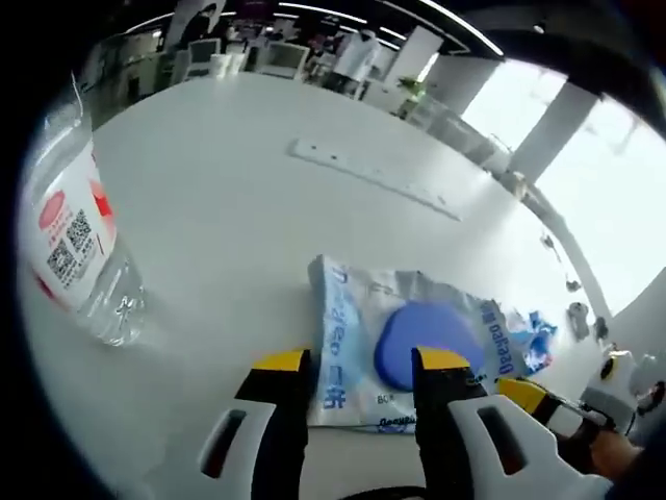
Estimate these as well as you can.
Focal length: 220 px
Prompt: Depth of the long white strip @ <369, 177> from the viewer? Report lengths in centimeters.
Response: 29.7

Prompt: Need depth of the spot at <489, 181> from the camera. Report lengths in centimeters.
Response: 76.2

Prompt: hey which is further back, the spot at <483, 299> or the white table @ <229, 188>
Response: spot at <483, 299>

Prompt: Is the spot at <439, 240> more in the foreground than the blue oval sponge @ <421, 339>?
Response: no

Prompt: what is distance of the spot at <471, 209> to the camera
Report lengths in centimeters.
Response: 41.6

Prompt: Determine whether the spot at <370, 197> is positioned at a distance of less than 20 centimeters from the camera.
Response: no

